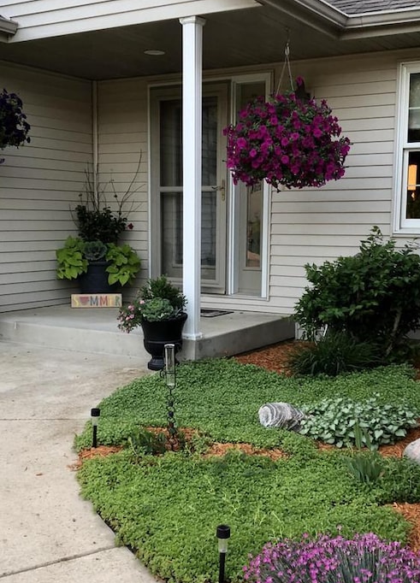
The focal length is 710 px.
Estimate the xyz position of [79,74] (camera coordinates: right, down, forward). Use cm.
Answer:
(-147, -243, 797)

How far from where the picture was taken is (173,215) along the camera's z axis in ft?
26.9

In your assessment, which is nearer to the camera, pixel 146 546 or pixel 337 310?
pixel 146 546

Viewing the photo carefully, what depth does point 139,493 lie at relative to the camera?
3139 mm

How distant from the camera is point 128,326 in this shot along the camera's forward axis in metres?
5.79

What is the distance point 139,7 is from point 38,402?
316 centimetres

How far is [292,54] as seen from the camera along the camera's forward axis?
679cm

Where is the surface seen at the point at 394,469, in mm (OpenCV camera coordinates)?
(849, 820, 3287)

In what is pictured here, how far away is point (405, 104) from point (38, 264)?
4.11 metres

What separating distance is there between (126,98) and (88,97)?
1.55 feet

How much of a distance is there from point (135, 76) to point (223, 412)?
487 cm

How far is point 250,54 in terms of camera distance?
268 inches

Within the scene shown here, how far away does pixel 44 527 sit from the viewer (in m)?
2.95

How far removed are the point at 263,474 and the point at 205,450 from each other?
0.48 metres

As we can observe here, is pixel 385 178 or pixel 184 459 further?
pixel 385 178

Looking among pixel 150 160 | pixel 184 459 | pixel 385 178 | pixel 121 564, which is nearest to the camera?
pixel 121 564

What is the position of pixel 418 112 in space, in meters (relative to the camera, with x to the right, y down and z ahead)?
(1.89, -1.62, 6.50)

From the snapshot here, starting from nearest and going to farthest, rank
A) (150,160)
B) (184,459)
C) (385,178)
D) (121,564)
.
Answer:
1. (121,564)
2. (184,459)
3. (385,178)
4. (150,160)

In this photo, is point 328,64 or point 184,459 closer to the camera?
point 184,459

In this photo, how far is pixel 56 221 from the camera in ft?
26.2

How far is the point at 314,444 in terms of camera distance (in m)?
3.83

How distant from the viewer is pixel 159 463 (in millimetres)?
3493

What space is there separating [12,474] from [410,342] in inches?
146
